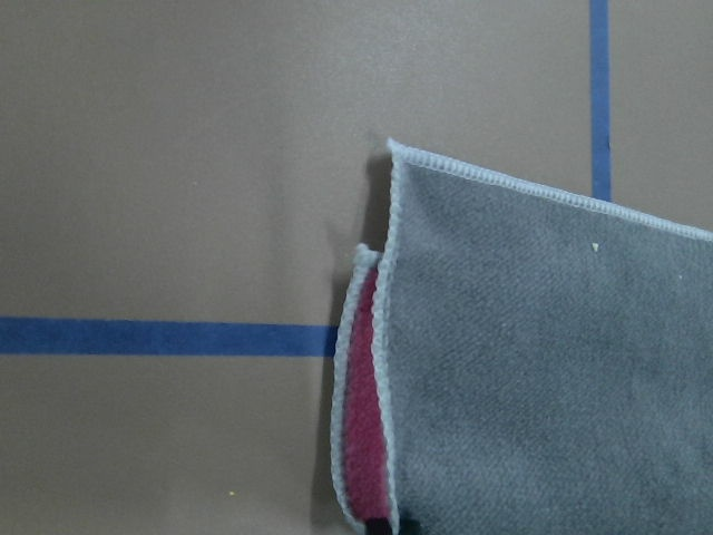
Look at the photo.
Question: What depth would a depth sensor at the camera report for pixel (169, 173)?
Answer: Approximately 15.7 centimeters

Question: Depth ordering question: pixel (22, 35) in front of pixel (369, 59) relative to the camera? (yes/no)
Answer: Yes

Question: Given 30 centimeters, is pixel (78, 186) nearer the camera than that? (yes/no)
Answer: Yes

